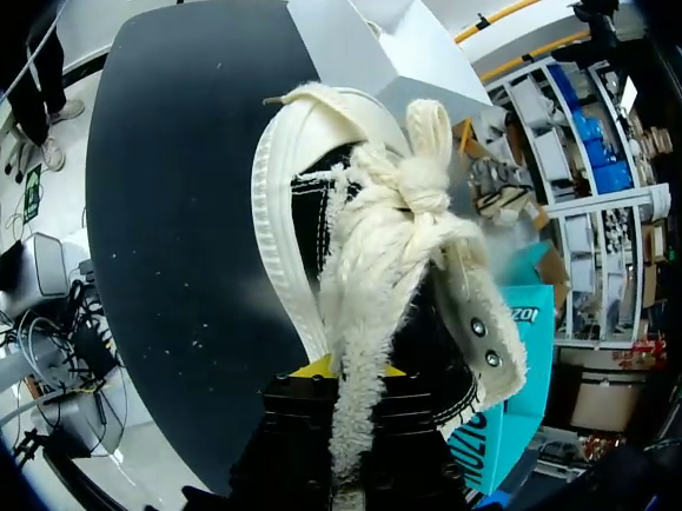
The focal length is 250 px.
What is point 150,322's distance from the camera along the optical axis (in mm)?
208

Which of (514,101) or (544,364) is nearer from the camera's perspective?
(544,364)

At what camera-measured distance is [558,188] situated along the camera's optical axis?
1.38m

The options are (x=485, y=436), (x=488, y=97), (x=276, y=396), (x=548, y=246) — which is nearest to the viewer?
(x=276, y=396)

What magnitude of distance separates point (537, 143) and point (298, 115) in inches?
85.61

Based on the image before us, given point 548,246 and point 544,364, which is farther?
point 548,246

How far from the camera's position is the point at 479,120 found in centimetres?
179.1

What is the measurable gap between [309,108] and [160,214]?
22.5cm

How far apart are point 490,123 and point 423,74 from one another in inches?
85.44

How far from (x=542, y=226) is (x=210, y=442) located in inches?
84.04

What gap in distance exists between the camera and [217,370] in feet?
0.78

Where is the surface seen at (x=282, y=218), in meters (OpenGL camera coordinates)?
(-0.026, 0.016, -0.108)

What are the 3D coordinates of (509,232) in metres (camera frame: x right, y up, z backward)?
(1.259, 0.183, -1.556)

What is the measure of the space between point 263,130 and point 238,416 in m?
0.37

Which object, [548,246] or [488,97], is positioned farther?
[548,246]

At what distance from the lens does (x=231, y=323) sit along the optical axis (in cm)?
25.5

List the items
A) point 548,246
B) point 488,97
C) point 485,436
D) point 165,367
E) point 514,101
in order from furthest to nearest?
1. point 514,101
2. point 548,246
3. point 488,97
4. point 485,436
5. point 165,367

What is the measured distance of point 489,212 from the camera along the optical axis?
59.24 inches

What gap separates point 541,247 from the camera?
1252 millimetres

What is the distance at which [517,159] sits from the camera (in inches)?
65.51

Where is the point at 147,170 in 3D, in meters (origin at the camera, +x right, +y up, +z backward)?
(-0.233, 0.104, -0.219)

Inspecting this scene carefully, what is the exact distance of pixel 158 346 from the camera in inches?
8.21

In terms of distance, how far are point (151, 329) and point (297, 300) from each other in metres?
0.22
